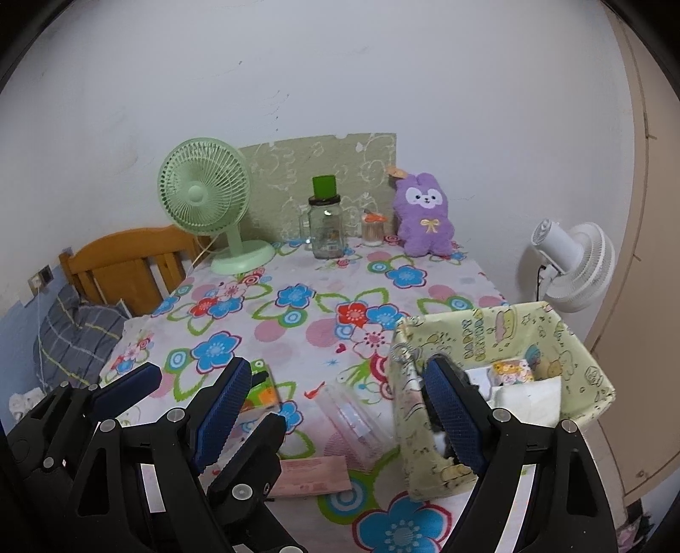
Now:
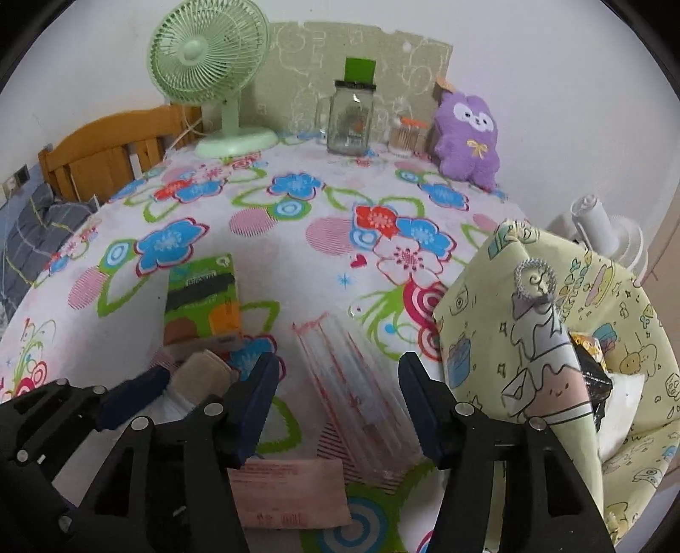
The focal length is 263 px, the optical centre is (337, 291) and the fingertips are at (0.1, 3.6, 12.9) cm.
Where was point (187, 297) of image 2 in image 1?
[243, 386]
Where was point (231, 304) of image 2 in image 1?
[270, 388]
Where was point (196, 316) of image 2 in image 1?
[251, 397]
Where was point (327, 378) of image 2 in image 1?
[336, 416]
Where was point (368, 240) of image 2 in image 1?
[347, 332]
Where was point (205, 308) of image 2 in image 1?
[256, 392]
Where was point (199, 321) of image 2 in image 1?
[254, 399]
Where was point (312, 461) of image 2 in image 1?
[328, 457]
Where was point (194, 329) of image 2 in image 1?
[252, 404]
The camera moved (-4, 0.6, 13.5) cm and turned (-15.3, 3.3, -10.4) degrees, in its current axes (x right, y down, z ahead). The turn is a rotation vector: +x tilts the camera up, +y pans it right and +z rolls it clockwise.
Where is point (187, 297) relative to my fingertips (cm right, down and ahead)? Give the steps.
Match in image 1: (243, 386)
Lens distortion: large, but it mostly cancels out here
Without the rotation = (243, 386) rotated by (15.3, -3.3, 10.4) degrees = (222, 295)
Parallax in x = 222 − 187 = 35 px
Pixels from centre = 222 − 337 = -115 px
Depth = (focal length × move right − pixels from centre × move ahead) / parallax = (263 × (-4) − (-115) × 13.5) / 35 = (-1052 − (-1552.5)) / 35 = 500.5 / 35 = 14.3 cm
Right of the camera ≈ -9.3 cm
Down from the camera ≈ 0.3 cm
From the fingertips = (right, down, depth) − fingertips = (-9.3, 0.3, 14.3) − (0.1, 3.6, 12.9) = (-9.4, -3.3, 1.4) cm
If I closed now, would that point be between the fingertips? no
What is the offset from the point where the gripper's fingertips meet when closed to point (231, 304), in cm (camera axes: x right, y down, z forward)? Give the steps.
Match in image 1: (270, 388)
Lens distortion: too large to triangulate
Depth by eye ≈ 15.2 cm
Right of the camera ≈ -6.5 cm
Down from the camera ≈ 0.8 cm
From the fingertips = (right, down, depth) − fingertips = (-6.5, 0.8, 15.2) − (0.1, 3.6, 12.9) = (-6.6, -2.8, 2.3) cm
If I closed now, would that point be between the fingertips? no
